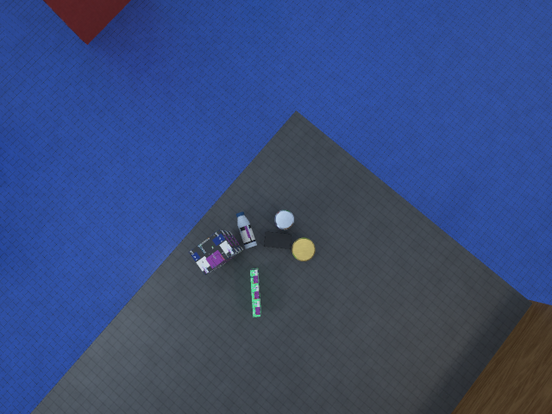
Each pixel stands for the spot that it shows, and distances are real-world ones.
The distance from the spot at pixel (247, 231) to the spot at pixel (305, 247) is 0.22 metres.
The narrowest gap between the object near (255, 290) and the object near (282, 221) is 0.16 metres.
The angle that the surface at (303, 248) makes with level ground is 0°.
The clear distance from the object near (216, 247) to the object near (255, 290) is 0.07 metres.
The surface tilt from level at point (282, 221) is 1°.
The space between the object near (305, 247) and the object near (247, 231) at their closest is 0.13 metres.
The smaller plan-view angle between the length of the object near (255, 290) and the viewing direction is 8°.
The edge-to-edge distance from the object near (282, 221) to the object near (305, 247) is 0.05 metres.
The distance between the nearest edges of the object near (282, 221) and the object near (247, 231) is 0.09 metres.
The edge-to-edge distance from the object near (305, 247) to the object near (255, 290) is 0.14 metres.
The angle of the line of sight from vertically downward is 6°.
